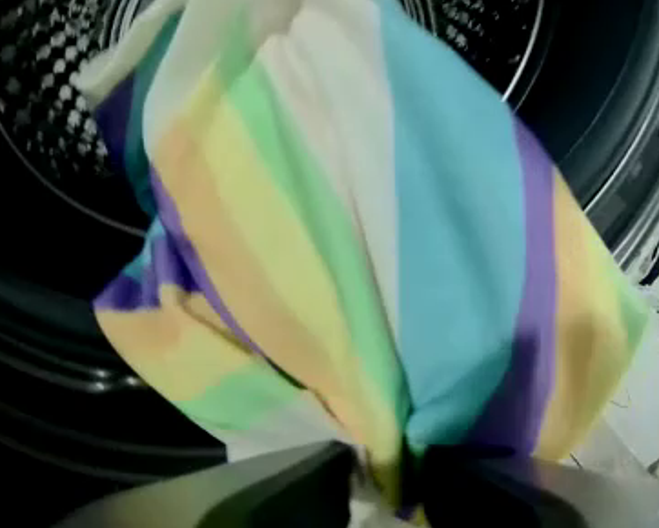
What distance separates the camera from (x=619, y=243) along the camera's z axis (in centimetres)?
11.5

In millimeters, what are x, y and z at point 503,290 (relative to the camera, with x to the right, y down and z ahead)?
(53, 7, 72)

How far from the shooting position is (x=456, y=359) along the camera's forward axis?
7.5 centimetres

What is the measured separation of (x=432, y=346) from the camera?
0.078 metres

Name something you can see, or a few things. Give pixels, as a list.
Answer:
- rainbow-striped garment (375,210)

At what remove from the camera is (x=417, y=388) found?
78 millimetres

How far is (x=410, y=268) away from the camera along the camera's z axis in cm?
8.2

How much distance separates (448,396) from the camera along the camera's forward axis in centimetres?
7.4

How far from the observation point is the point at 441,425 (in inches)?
2.85

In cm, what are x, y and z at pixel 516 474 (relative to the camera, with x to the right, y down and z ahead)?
(4.5, 5.2, 4.5)

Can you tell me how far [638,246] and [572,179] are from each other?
9.2 cm

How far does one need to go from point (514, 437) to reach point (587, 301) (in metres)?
0.055

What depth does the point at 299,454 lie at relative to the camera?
0.237 feet

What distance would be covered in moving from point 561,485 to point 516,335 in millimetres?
45

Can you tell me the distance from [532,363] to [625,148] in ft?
0.410
